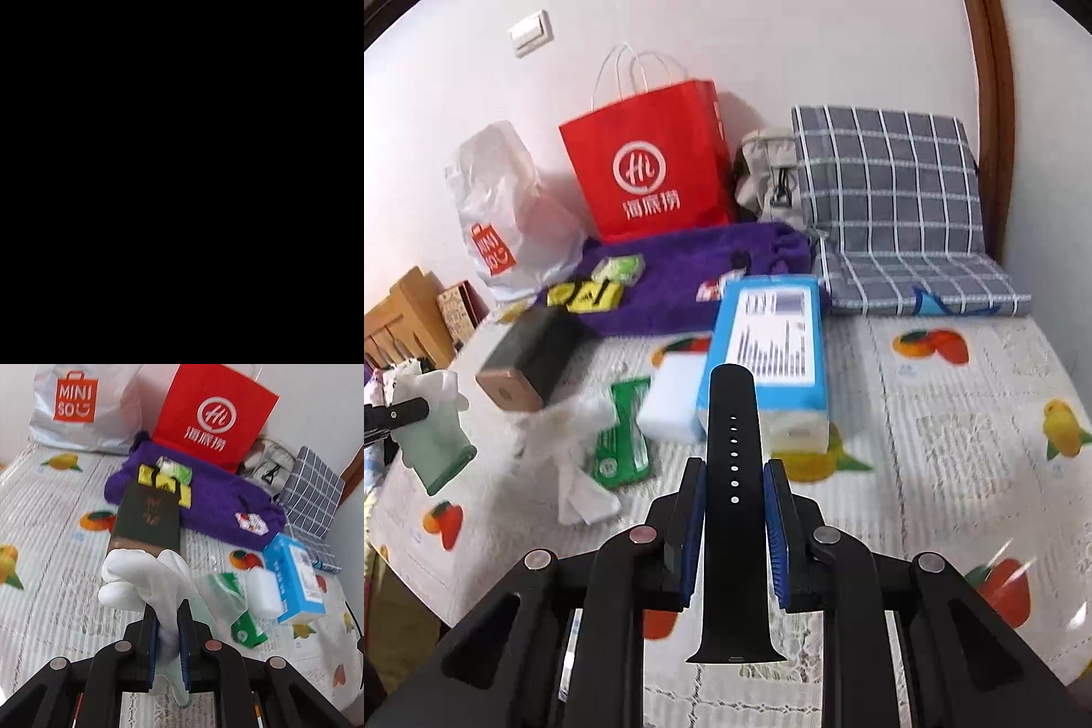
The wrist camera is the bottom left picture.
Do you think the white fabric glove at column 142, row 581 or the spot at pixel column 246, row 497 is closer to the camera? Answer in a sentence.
That would be the white fabric glove at column 142, row 581.
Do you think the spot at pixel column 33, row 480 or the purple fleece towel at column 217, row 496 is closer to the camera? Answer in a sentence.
That would be the spot at pixel column 33, row 480.
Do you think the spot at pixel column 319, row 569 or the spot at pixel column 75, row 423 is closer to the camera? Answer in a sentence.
That would be the spot at pixel column 75, row 423.
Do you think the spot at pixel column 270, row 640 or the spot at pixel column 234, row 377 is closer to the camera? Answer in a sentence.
That would be the spot at pixel column 270, row 640.
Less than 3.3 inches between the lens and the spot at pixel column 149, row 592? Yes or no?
no
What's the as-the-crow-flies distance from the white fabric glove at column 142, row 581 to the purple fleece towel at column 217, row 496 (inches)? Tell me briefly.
~15.3 inches
